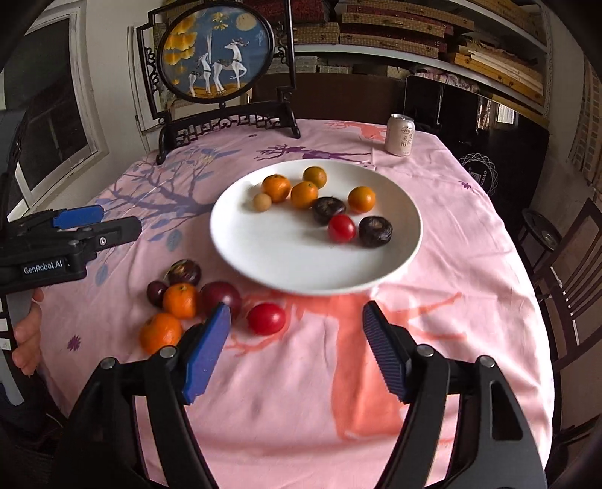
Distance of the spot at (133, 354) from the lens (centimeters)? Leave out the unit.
17.0
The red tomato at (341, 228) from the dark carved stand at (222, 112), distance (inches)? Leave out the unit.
19.7
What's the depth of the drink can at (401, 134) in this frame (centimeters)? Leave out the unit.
42.2
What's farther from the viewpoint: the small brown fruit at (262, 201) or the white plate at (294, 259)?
small brown fruit
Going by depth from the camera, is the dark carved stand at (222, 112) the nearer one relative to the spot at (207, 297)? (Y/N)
N
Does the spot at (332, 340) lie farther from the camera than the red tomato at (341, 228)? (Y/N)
N
